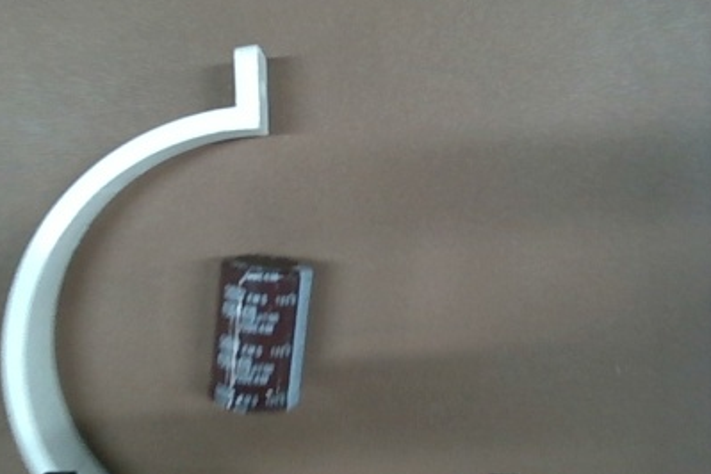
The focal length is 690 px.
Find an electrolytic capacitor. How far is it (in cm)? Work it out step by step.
Position in the image: (261, 335)
Opposite edges: (214, 331), (304, 339)
Apparent size = √((304 − 214)² + (339 − 331)²) = 90 px
Actual size ≈ 2.9 cm
Distance = focal length × actual size / apparent size = 690 × 2.9 / 90 = 22.2 cm
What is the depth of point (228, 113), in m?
0.21
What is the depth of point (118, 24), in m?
0.23
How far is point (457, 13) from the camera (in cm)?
22.8
